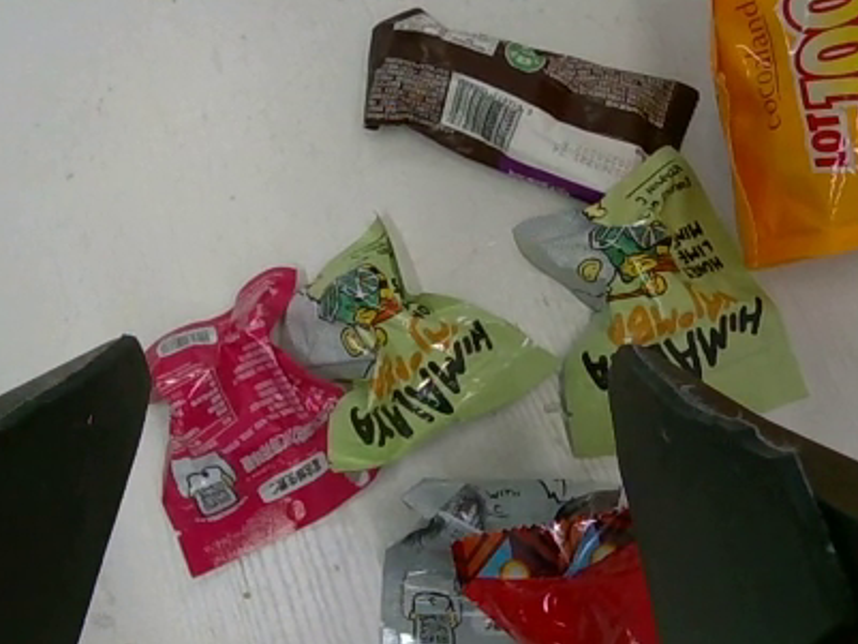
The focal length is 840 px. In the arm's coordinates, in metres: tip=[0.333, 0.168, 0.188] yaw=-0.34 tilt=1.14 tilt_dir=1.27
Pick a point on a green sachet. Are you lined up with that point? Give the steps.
Green sachet: pixel (422, 356)
Where the gripper would land, going straight down: (425, 427)
Gap right in the image: about 0.000 m
Gap up in the image: about 0.025 m
Image right, in the arm's axes = (cos(yaw), sin(yaw)) = (cos(-0.34), sin(-0.34)) = (0.943, -0.333)
Image up, in the arm's axes = (-sin(yaw), cos(yaw)) = (0.333, 0.943)
Move = gap right * image right + gap up * image up = 0.000 * (0.943, -0.333) + 0.025 * (0.333, 0.943) = (0.008, 0.024) m
New position = tip + move = (0.333, 0.168) + (0.008, 0.024) = (0.341, 0.192) m
Distance to move = sqrt(0.008^2 + 0.024^2) = 0.025 m
Lined up (within 0.02 m)? 0.025 >= 0.02, so no
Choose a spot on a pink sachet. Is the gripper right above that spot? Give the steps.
Pink sachet: pixel (240, 441)
Where the gripper would land, going straight down: (425, 427)
Gap right in the image: about -0.068 m
Gap up in the image: about -0.005 m
Image right, in the arm's axes = (cos(yaw), sin(yaw)) = (cos(-0.34), sin(-0.34)) = (0.943, -0.333)
Image up, in the arm's axes = (-sin(yaw), cos(yaw)) = (0.333, 0.943)
Move = gap right * image right + gap up * image up = -0.068 * (0.943, -0.333) + (-0.005) * (0.333, 0.943) = (-0.066, 0.018) m
New position = tip + move = (0.333, 0.168) + (-0.066, 0.018) = (0.267, 0.186) m
Distance to move = sqrt((-0.066)^2 + 0.018^2) = 0.068 m
Lined up (within 0.02 m)? 0.068 >= 0.02, so no
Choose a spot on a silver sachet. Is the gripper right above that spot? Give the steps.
Silver sachet: pixel (433, 602)
Where the gripper would land, going straight down: (425, 427)
Gap right in the image: about 0.003 m
Gap up in the image: about -0.060 m
Image right, in the arm's axes = (cos(yaw), sin(yaw)) = (cos(-0.34), sin(-0.34)) = (0.943, -0.333)
Image up, in the arm's axes = (-sin(yaw), cos(yaw)) = (0.333, 0.943)
Move = gap right * image right + gap up * image up = 0.003 * (0.943, -0.333) + (-0.060) * (0.333, 0.943) = (-0.017, -0.058) m
New position = tip + move = (0.333, 0.168) + (-0.017, -0.058) = (0.316, 0.110) m
Distance to move = sqrt((-0.017)^2 + (-0.058)^2) = 0.060 m
Lined up (within 0.02 m)? 0.060 >= 0.02, so no
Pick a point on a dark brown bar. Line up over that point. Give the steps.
Dark brown bar: pixel (525, 97)
Where the gripper would land, going straight down: (425, 427)
Gap right in the image: about 0.038 m
Gap up in the image: about 0.123 m
Image right, in the arm's axes = (cos(yaw), sin(yaw)) = (cos(-0.34), sin(-0.34)) = (0.943, -0.333)
Image up, in the arm's axes = (-sin(yaw), cos(yaw)) = (0.333, 0.943)
Move = gap right * image right + gap up * image up = 0.038 * (0.943, -0.333) + 0.123 * (0.333, 0.943) = (0.077, 0.103) m
New position = tip + move = (0.333, 0.168) + (0.077, 0.103) = (0.410, 0.271) m
Distance to move = sqrt(0.077^2 + 0.103^2) = 0.129 m
Lined up before moving (within 0.02 m)? 0.129 >= 0.02, so no
